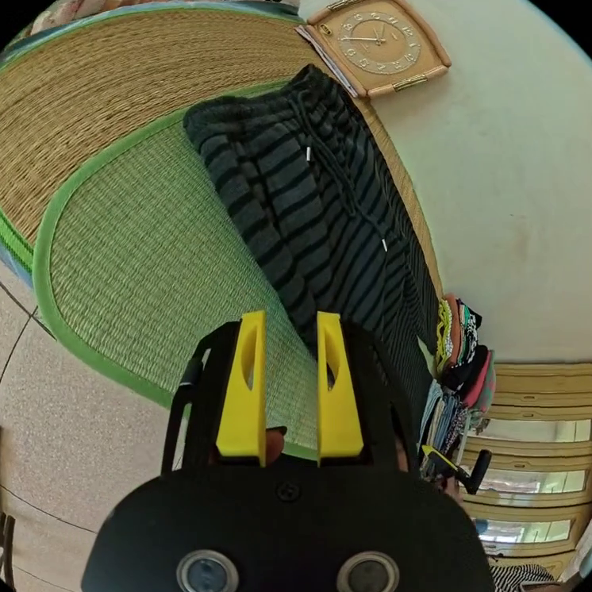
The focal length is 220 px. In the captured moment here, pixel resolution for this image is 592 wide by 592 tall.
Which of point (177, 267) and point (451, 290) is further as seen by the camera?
point (451, 290)

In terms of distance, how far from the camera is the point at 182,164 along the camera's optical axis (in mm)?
225

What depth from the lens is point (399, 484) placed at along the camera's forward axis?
1.65 inches

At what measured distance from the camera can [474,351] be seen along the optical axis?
3.201 feet

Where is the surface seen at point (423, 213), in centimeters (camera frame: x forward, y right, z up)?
(92.4, 59.6, 40.1)

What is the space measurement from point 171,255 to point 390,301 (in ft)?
1.547

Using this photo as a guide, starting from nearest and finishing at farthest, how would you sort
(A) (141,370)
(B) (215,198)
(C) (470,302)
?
(A) (141,370) < (B) (215,198) < (C) (470,302)

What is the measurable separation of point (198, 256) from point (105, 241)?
0.339 feet

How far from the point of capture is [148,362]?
0.604ft

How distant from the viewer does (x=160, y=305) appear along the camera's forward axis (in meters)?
0.202

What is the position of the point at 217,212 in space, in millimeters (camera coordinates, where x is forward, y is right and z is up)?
(255, -96, 105)

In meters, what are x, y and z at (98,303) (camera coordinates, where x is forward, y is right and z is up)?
(0.155, -0.182, -0.001)

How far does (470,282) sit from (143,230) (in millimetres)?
1484

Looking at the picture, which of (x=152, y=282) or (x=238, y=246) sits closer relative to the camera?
(x=152, y=282)

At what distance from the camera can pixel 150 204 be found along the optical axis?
0.198 m

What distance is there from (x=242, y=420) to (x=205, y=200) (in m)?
0.257

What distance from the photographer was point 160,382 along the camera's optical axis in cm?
19.0

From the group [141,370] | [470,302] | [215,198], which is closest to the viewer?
[141,370]

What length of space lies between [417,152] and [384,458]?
1.020m

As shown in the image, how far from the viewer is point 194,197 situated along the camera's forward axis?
0.771ft

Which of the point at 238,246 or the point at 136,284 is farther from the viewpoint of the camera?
the point at 238,246

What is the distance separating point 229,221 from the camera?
267 mm

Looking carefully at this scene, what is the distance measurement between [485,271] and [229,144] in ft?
4.481
